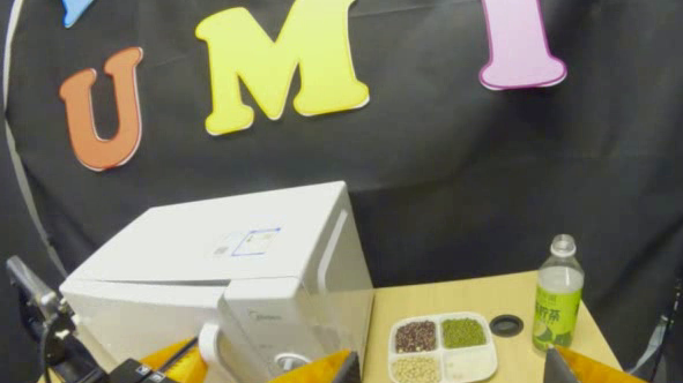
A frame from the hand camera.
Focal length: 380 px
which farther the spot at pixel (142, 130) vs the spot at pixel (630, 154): The spot at pixel (142, 130)
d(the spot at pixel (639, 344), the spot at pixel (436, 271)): 711 mm
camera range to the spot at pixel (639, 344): 729 mm
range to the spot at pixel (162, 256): 470 mm
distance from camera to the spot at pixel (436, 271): 788 mm
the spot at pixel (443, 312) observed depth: 582 mm
